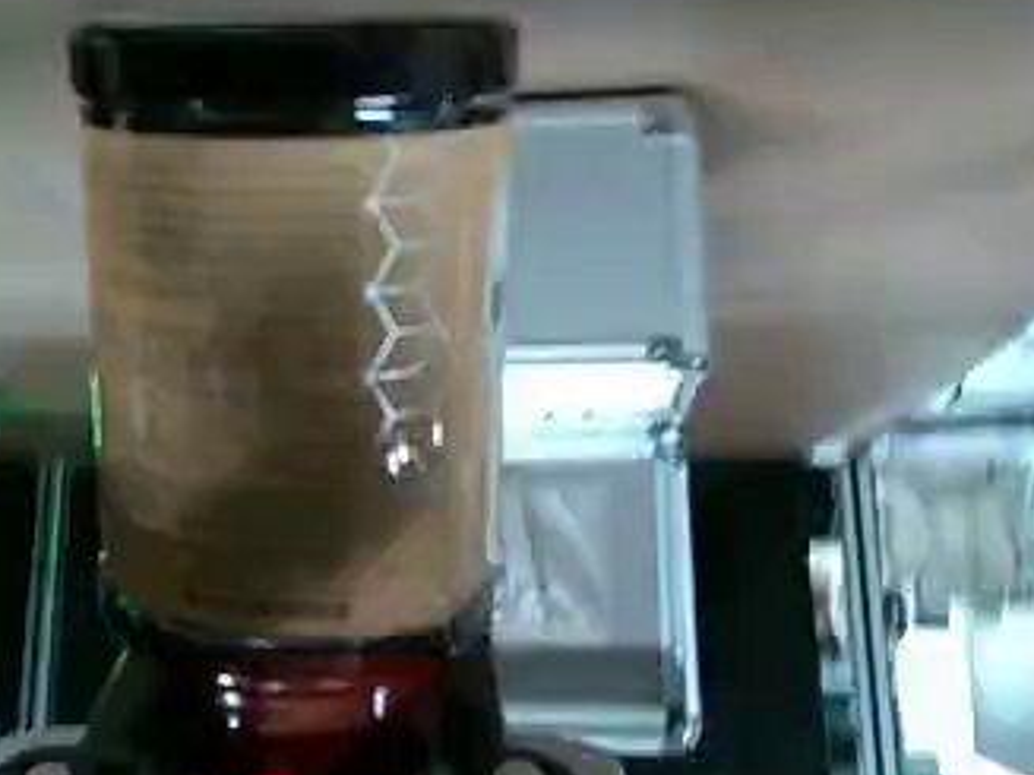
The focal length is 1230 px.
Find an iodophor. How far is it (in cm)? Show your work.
Pixel: (286, 352)
Edges: (102, 479), (494, 479)
Size in pixels = 494 − 102 = 392 px
Actual size ≈ 3.8 cm
Depth = focal length × actual size ÷ size in pixels = 1230 × 3.8 ÷ 392 = 11.9 cm
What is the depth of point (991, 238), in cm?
71.0
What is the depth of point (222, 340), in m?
0.11
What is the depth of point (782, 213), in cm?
67.1
